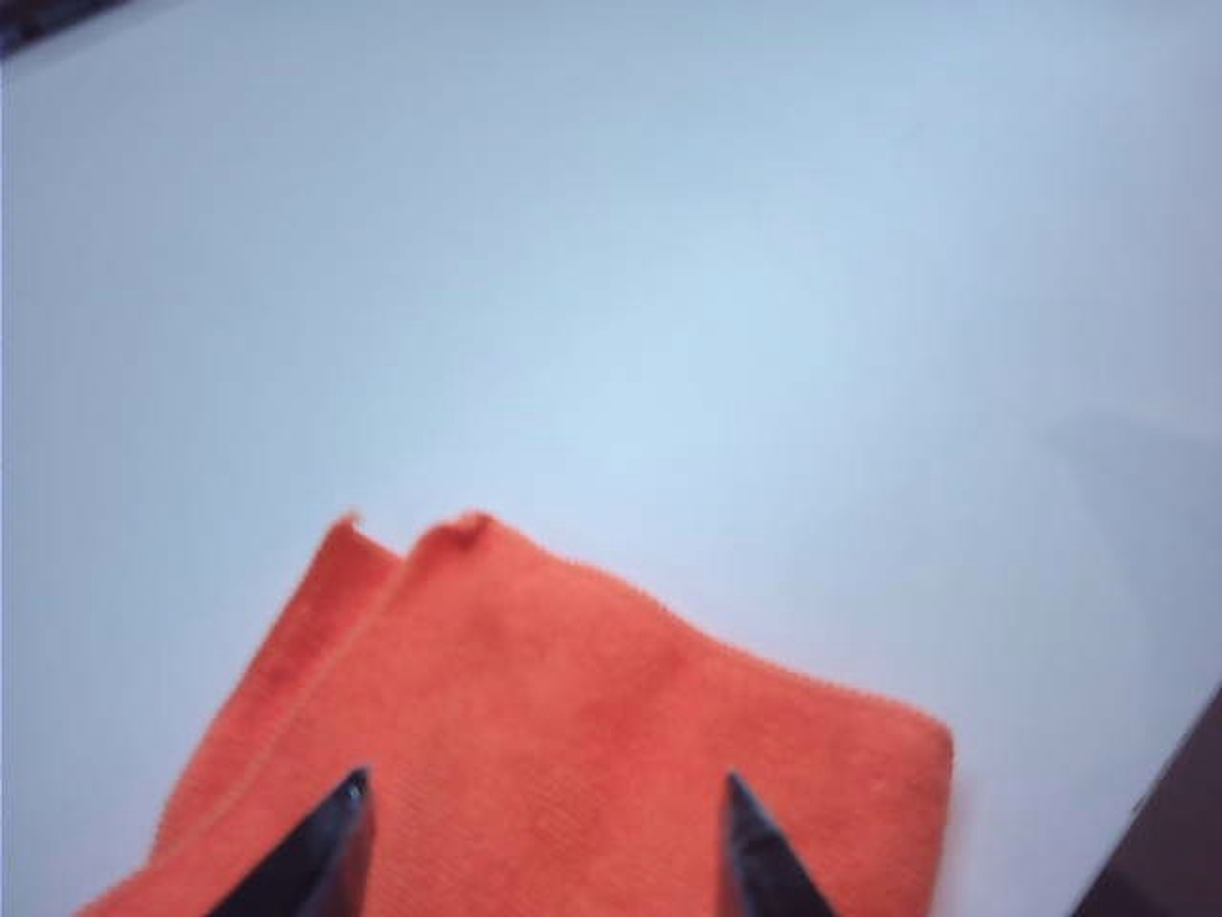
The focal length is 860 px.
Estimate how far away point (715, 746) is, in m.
0.215
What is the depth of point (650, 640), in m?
0.228
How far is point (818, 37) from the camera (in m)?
0.400
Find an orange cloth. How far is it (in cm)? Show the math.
Pixel: (548, 730)
Edges: (218, 716), (925, 716)
Size in pixels = 925 - 218 = 707 px
Actual size ~ 18.2 cm
Distance = focal length * actual size / size in pixels = 860 * 18.2 / 707 = 22.1 cm
